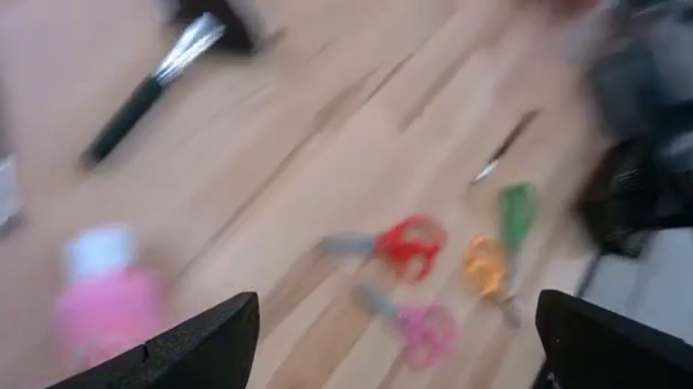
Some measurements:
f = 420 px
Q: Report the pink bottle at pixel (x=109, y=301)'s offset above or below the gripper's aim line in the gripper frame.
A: Shift 48mm down.
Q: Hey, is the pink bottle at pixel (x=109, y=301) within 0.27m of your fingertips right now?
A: yep
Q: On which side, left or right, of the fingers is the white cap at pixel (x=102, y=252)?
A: Left, no doubt.
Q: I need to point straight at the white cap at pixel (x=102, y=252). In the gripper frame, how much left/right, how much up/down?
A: Move the gripper 148mm left and 28mm down.
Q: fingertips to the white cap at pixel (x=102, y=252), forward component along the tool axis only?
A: Approximately 106mm.
